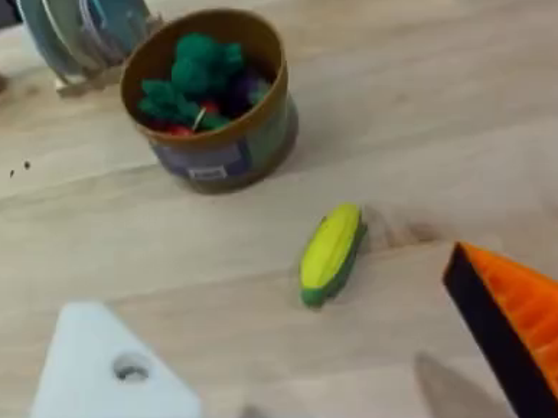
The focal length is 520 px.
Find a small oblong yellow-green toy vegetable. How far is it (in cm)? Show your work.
Pixel: (332, 248)
Edges: (304, 303), (354, 204)
Size in pixels = √((354 - 304)² + (303 - 204)²) = 111 px
Real size ≈ 9.0 cm
Depth = focal length × real size / size in pixels = 520 × 9.0 / 111 = 42.2 cm
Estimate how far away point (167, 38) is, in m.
0.46
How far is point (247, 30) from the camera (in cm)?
44.9
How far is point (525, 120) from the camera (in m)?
0.43
